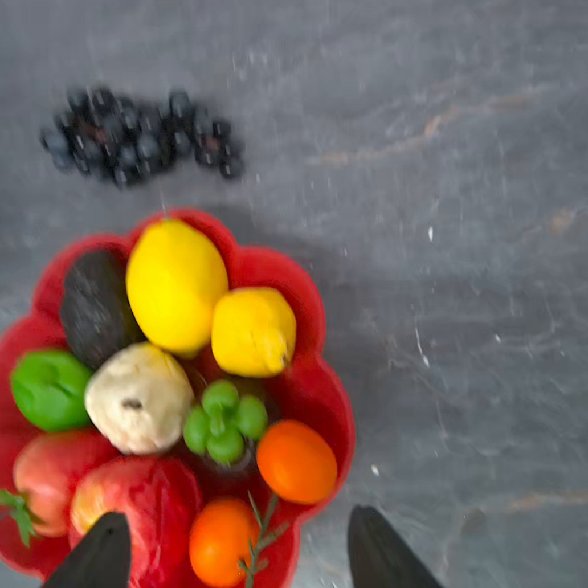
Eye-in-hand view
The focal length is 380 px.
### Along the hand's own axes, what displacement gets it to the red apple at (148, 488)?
5.1 cm left; 8.8 cm down; 8.5 cm forward

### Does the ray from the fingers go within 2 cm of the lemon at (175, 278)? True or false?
false

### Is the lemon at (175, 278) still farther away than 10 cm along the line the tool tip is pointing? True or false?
true

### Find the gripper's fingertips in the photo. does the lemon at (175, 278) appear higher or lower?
higher

